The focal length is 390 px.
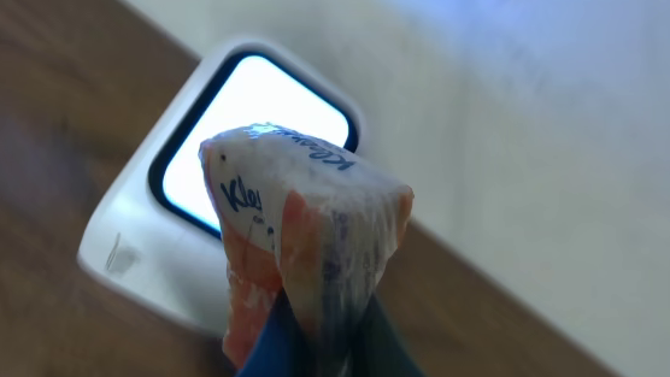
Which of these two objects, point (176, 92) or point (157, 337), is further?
point (176, 92)

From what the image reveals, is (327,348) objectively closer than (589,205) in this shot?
Yes

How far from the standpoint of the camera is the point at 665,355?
0.351 m

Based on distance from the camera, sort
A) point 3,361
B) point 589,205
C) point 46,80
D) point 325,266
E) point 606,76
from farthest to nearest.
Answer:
point 589,205, point 46,80, point 606,76, point 3,361, point 325,266

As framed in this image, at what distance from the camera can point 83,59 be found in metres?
0.226

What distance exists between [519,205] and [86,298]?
0.861ft

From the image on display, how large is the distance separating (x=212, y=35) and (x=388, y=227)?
216 millimetres

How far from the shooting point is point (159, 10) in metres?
0.247

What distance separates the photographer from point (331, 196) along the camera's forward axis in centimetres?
7.6

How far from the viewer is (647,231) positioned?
24.9 cm

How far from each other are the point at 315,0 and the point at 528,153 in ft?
0.496

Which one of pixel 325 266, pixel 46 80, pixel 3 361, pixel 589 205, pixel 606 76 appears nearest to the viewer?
pixel 325 266

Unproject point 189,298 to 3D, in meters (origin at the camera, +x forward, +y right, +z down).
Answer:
(0.173, -0.065, 0.049)

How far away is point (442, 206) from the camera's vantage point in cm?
29.7

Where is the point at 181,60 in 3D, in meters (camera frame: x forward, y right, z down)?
(0.262, -0.106, -0.088)

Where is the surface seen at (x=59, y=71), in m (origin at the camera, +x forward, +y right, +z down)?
(0.216, -0.160, -0.068)

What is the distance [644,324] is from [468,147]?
0.739 feet

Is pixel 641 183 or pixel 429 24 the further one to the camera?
pixel 641 183

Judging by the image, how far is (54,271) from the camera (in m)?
0.181

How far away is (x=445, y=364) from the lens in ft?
0.939

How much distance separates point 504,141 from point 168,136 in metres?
0.185

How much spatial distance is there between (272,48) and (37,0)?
164 millimetres

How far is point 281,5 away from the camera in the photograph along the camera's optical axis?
0.215 m
